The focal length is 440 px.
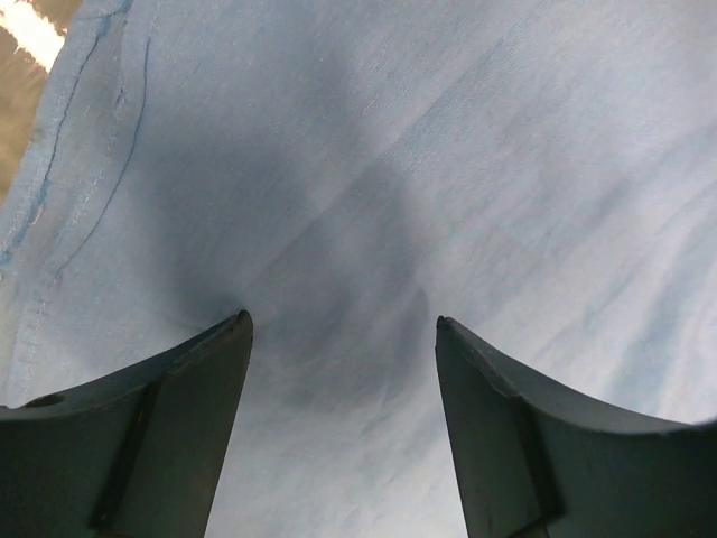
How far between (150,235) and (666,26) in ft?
0.566

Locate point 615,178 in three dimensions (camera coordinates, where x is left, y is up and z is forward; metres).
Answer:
(-0.096, 0.035, 0.161)

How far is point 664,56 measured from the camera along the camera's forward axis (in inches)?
5.61

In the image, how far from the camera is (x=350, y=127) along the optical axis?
0.419 ft

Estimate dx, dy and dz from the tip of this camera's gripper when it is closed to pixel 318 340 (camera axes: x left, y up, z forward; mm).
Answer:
(8, -8, 13)

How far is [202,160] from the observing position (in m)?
0.122

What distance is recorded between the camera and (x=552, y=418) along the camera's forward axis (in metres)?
0.066

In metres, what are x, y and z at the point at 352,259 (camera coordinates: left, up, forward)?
(0.002, 0.004, 0.150)

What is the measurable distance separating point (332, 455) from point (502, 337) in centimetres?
9.2

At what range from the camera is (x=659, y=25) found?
0.137 meters

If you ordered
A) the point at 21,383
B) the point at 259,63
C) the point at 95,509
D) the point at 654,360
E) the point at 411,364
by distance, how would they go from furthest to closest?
the point at 654,360, the point at 411,364, the point at 21,383, the point at 259,63, the point at 95,509

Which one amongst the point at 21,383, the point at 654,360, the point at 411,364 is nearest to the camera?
the point at 21,383

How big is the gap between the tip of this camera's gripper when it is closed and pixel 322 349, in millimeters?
21

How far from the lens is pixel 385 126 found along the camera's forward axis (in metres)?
0.130

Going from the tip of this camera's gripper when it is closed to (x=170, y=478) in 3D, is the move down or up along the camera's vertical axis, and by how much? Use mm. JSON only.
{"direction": "down", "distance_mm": 26}

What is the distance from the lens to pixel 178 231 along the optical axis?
130 mm

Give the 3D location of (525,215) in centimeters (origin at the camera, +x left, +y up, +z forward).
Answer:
(-6.2, 2.0, 15.9)

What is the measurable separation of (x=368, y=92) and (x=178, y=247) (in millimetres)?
72

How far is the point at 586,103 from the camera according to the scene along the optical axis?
14.4cm

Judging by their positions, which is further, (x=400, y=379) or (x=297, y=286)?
(x=400, y=379)

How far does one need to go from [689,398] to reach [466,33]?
0.246 m

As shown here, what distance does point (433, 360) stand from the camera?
0.601 ft

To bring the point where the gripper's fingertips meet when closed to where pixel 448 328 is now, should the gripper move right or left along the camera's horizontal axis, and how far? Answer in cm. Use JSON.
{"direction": "right", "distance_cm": 3.4}

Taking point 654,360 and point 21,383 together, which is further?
point 654,360

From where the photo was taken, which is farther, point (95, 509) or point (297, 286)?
point (297, 286)

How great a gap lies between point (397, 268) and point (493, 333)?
59 mm

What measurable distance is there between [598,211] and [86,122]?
0.564 ft
